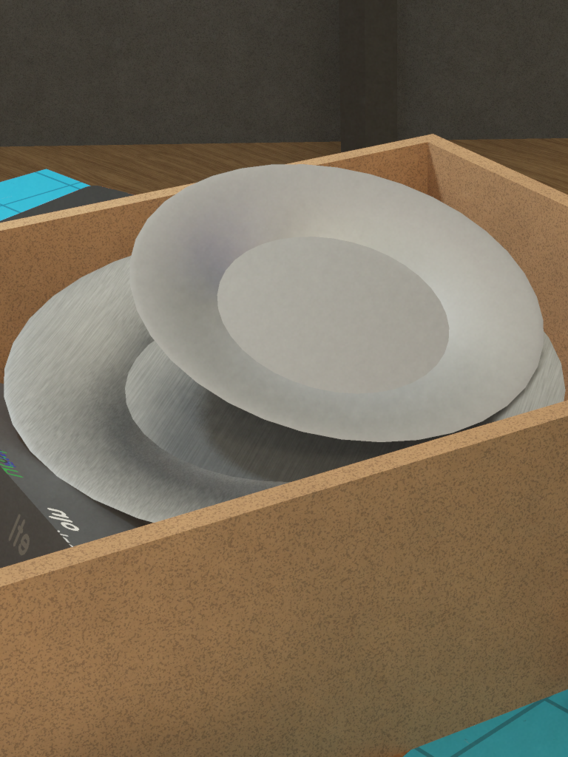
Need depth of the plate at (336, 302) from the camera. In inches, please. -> 29.6 inches.
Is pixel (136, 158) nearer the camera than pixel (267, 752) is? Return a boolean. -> False
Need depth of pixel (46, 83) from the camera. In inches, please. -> 131.8 inches.
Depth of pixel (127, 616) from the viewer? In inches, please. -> 21.5 inches.
